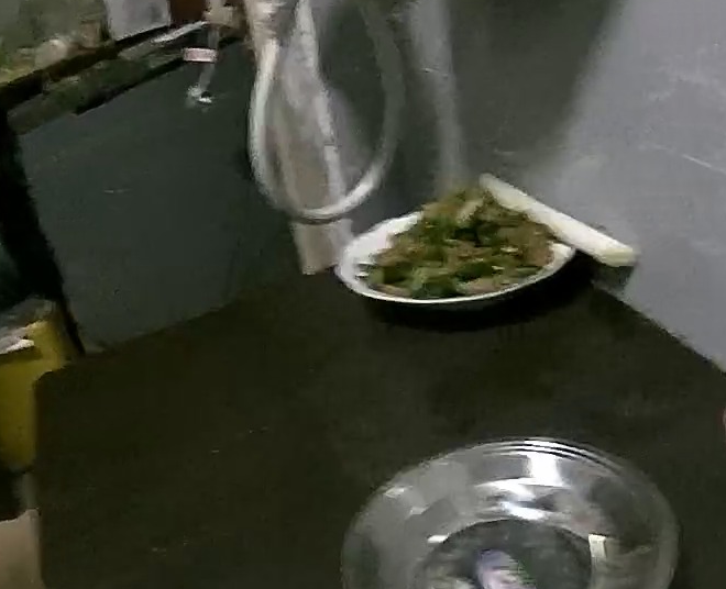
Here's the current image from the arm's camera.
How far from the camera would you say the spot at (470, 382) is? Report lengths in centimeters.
55.9 cm

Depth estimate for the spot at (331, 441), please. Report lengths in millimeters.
533 mm

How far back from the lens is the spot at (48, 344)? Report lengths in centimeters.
176.3 cm

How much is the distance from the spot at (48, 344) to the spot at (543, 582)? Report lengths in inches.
63.2 in

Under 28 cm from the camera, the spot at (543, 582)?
no

